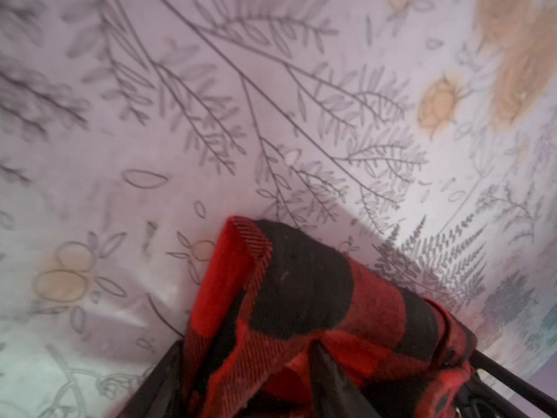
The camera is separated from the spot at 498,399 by seven inches.
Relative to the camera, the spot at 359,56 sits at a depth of three inches.
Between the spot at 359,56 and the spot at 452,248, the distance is five inches.
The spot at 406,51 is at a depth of three inches.
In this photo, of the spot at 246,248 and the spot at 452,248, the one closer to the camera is the spot at 246,248.
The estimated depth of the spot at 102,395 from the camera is three inches.
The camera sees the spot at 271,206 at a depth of three inches.
